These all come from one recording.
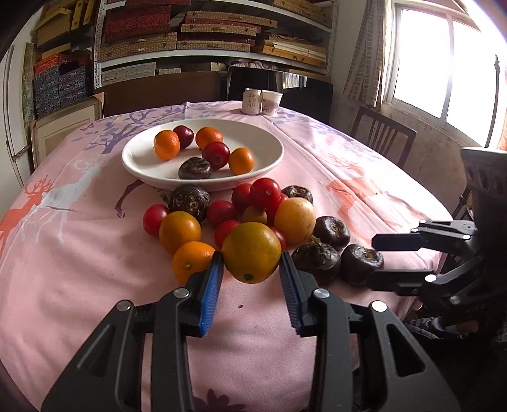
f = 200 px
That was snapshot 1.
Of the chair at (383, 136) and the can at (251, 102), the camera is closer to the can.
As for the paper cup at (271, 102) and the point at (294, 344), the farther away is the paper cup at (271, 102).
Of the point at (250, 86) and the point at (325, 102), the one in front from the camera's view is the point at (250, 86).
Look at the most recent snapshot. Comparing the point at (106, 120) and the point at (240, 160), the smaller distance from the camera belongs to the point at (240, 160).
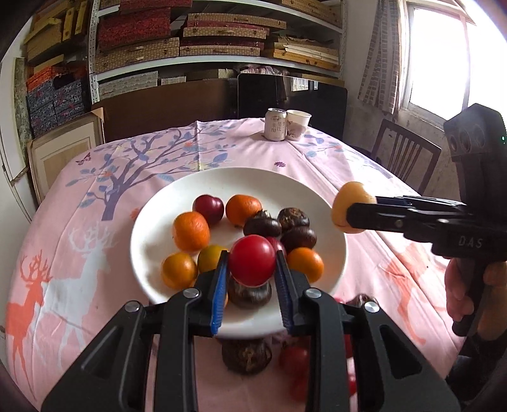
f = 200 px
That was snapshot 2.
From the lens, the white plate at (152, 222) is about 8.9 in away.
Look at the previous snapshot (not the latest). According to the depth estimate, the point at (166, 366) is 1.5 in from the camera.
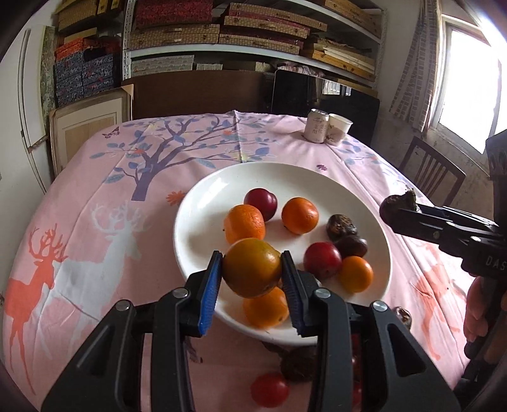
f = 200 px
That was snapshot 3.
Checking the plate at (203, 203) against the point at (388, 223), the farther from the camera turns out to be the plate at (203, 203).
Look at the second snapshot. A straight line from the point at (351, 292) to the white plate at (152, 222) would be 10.1 in long.
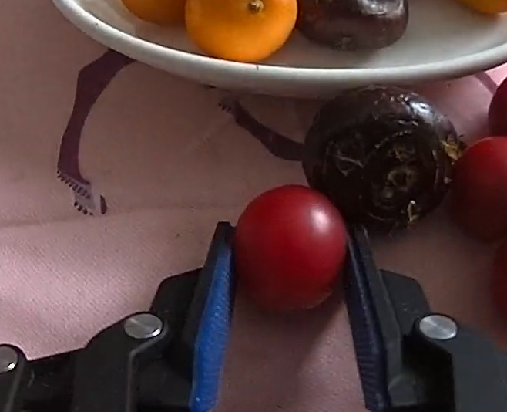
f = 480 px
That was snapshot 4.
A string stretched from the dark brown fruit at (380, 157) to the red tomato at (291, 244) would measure 1.2 in.
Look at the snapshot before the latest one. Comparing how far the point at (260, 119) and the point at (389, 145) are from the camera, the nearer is the point at (260, 119).
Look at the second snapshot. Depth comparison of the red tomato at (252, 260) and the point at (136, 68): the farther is the point at (136, 68).
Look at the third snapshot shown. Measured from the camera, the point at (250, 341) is 5.6 in away.
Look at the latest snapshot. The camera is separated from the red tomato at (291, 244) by 4.2 in.
